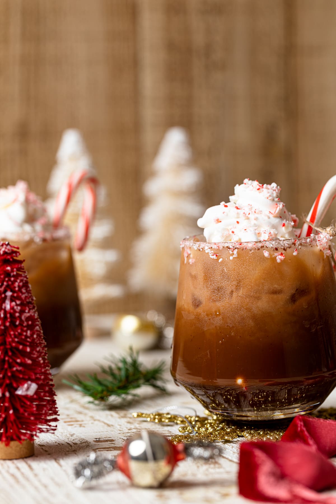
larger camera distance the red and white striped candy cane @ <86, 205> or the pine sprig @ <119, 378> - the red and white striped candy cane
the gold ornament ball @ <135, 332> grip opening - 1.5 inches
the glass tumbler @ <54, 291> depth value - 25.8 inches
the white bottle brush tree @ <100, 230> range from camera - 38.1 inches
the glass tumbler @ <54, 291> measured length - 3.3 inches
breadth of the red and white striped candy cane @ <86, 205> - 1.3 inches
